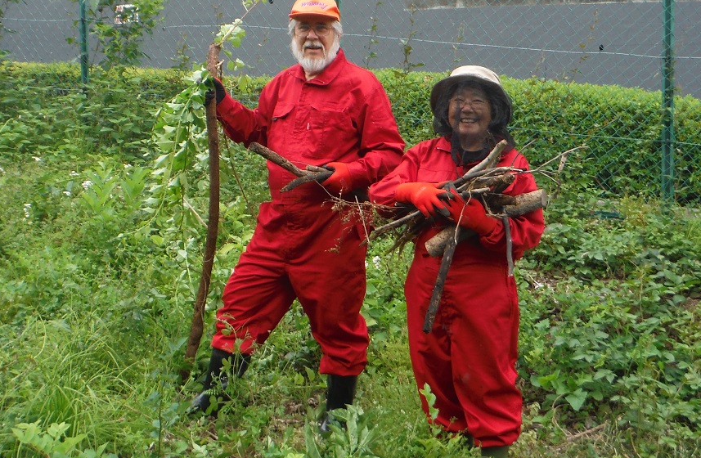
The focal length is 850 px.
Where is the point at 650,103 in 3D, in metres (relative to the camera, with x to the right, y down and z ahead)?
(2.30, -0.96, 6.36)

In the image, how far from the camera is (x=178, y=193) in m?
4.31

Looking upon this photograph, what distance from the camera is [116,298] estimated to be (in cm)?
461

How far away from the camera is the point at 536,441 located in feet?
13.4

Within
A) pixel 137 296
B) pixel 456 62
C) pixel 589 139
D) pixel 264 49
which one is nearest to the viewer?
pixel 137 296

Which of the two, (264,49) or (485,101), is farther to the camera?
(264,49)

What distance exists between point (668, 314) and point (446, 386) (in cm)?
194

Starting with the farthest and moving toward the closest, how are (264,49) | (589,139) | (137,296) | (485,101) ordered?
(264,49) > (589,139) > (137,296) > (485,101)

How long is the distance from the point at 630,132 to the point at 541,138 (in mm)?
663

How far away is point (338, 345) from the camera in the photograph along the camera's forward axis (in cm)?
406

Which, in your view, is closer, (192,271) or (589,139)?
(192,271)

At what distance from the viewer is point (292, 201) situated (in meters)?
3.93

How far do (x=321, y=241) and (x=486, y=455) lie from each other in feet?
3.95

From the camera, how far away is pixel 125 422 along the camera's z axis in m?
3.69

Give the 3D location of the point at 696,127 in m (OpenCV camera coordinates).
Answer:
(2.58, -0.76, 6.17)

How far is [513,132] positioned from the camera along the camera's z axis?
6.56m

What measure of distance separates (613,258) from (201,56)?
4512 millimetres

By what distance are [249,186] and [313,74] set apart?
2.19m

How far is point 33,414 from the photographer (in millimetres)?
3704

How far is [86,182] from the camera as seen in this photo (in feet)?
20.2

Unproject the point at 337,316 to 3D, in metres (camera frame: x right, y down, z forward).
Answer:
(-0.06, 0.41, 4.00)

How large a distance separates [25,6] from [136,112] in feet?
8.43

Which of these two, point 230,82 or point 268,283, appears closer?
point 268,283
